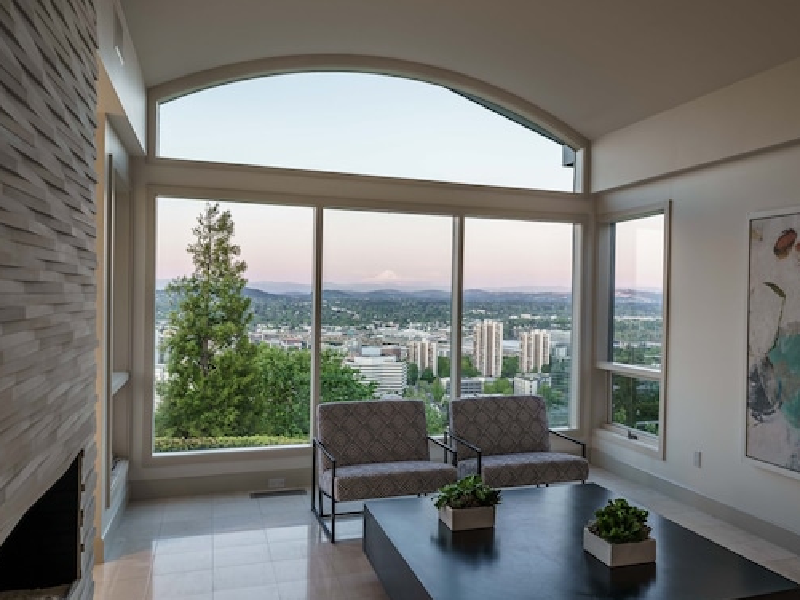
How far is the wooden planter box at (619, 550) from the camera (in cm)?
324.0
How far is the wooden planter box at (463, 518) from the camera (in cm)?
366.6
